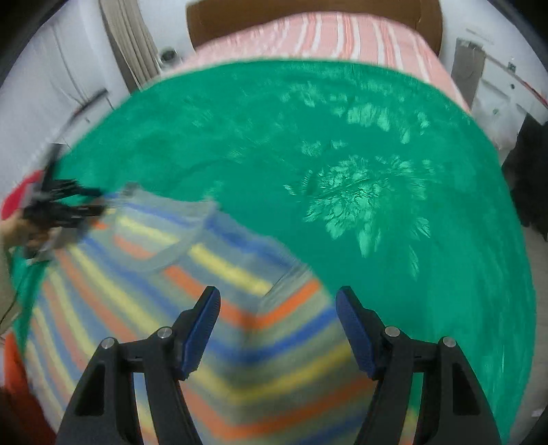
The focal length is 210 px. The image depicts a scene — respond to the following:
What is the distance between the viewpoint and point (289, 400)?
0.11 m

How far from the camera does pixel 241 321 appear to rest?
0.14 m

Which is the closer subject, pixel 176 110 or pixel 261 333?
pixel 261 333

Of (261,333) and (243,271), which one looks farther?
(243,271)

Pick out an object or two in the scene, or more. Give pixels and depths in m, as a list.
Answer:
- green cloth (377, 137): 0.232 m

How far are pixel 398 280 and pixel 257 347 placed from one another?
0.377 feet

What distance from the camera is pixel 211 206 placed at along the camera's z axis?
0.681 ft

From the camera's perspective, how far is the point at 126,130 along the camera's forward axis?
41.0 centimetres

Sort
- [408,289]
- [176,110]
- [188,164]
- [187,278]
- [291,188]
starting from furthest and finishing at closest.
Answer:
[176,110]
[188,164]
[291,188]
[187,278]
[408,289]

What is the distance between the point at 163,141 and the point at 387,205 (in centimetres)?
37.3

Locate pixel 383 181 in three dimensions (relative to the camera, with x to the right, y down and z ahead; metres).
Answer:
(0.107, -0.054, 0.189)

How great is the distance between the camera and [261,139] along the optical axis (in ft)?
0.86

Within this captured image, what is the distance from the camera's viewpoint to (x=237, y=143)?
265mm

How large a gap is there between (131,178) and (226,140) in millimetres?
173

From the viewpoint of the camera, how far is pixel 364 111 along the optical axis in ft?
0.91

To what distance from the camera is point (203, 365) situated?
0.13 m

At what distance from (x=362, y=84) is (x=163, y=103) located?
0.54 meters

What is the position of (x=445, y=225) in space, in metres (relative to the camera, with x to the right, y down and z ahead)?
(0.158, -0.009, 0.151)
